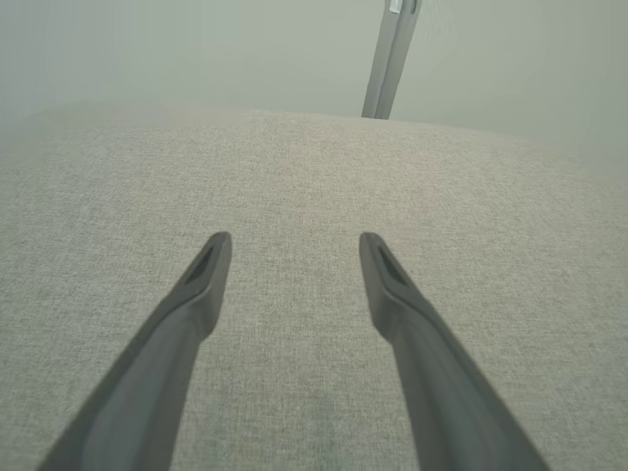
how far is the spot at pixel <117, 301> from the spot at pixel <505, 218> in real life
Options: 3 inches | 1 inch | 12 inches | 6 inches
12 inches
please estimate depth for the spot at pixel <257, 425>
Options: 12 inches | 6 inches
6 inches
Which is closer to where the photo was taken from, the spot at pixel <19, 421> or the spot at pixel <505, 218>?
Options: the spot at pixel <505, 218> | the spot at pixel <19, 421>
the spot at pixel <19, 421>
